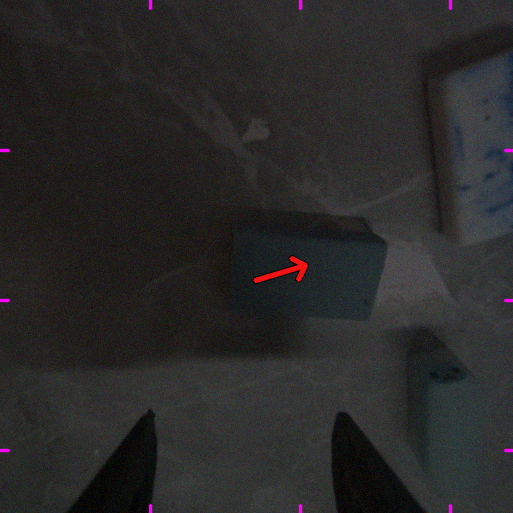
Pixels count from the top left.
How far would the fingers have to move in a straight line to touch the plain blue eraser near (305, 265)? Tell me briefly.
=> About 4.9 cm straight-line.
